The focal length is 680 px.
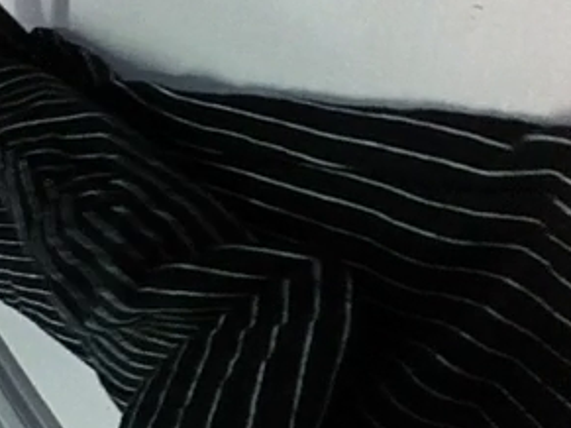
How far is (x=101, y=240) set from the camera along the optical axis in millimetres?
141

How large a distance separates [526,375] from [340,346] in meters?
0.031

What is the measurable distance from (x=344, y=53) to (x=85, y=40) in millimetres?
110

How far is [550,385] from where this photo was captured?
3.55 inches

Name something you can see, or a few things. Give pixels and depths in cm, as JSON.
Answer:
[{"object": "underwear", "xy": [397, 354], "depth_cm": 11.4}]

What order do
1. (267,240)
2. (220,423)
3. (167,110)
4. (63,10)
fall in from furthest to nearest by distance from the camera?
(63,10)
(167,110)
(267,240)
(220,423)

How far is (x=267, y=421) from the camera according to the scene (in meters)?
0.097

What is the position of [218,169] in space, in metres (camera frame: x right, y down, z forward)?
(-0.014, -0.010, 0.146)

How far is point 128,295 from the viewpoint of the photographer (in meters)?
0.133

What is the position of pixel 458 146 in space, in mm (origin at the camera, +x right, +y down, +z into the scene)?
(28, -11, 106)

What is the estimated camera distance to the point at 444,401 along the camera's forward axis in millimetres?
107

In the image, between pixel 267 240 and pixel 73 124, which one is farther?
pixel 73 124

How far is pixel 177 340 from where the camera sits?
121mm

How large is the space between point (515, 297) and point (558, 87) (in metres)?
0.032

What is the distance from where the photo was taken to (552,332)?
91 mm

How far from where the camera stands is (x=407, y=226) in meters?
0.114

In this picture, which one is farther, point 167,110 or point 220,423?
point 167,110

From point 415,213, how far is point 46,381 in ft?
0.704
